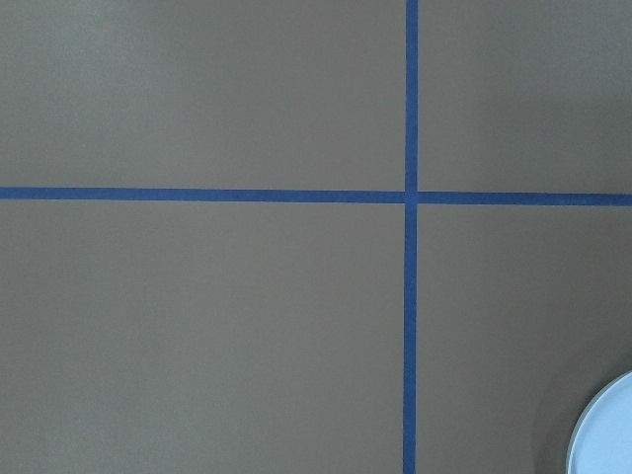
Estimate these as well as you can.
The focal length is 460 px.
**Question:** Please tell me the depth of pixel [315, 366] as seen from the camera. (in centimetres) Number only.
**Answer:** 36.9

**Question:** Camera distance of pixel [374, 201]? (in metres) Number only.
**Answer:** 0.374

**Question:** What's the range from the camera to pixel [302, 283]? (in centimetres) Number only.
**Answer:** 37.2

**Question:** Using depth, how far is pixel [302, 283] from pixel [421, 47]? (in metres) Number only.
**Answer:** 0.217

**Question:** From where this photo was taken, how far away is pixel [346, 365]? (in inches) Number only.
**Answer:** 14.5

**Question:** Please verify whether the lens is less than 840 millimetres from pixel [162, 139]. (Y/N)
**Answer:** Y

